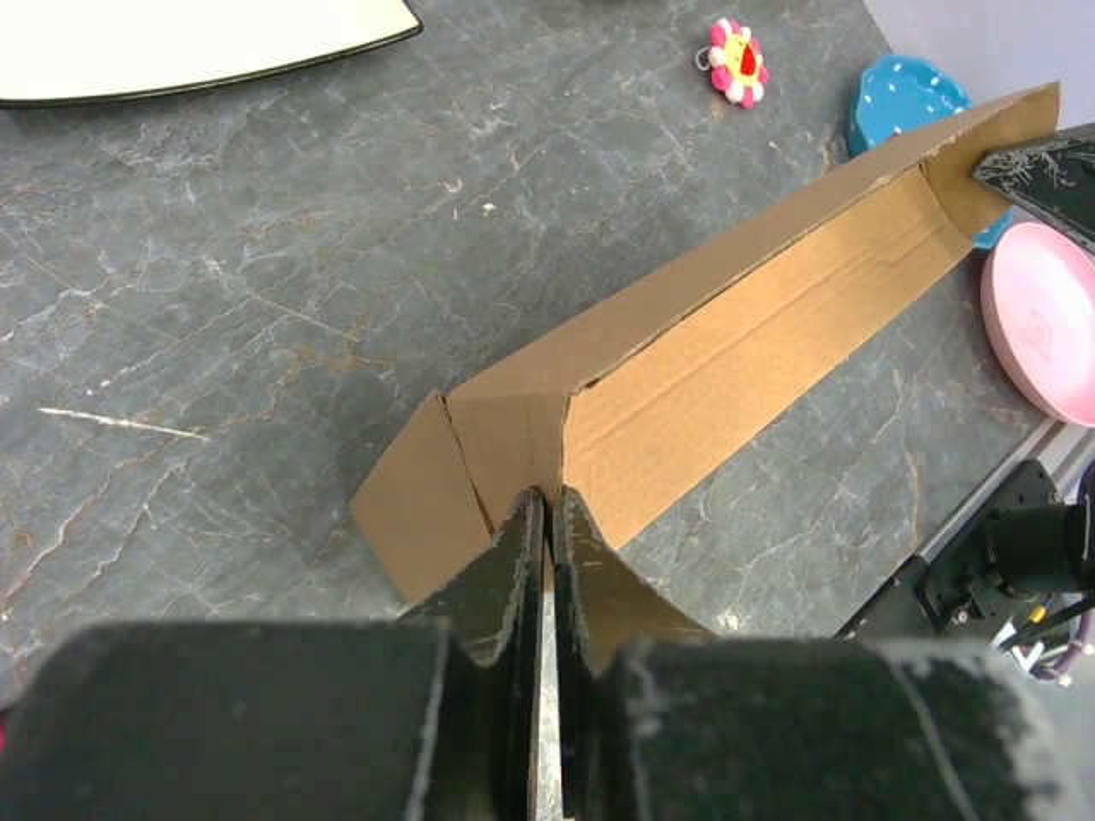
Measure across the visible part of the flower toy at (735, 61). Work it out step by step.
True size ≈ 6.4 cm
Endpoints: (710, 31), (762, 95)
Apparent size = √((762 − 710)² + (95 − 31)²) = 82 px
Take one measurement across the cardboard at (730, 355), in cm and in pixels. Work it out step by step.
True size ≈ 32.2 cm
Endpoints: (377, 554), (1005, 202)
Apparent size = √((1005 − 377)² + (554 − 202)²) = 720 px
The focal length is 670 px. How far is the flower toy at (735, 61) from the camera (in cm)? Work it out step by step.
Distance from the camera = focal length × true size ÷ apparent size = 670 × 6.4 ÷ 82 = 52.3 cm
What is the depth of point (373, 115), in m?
0.396
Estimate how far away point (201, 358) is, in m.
0.324
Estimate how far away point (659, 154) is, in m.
0.485
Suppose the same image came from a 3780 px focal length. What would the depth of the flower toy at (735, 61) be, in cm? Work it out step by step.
Distance from the camera = focal length × true size ÷ apparent size = 3780 × 6.4 ÷ 82 = 295.0 cm
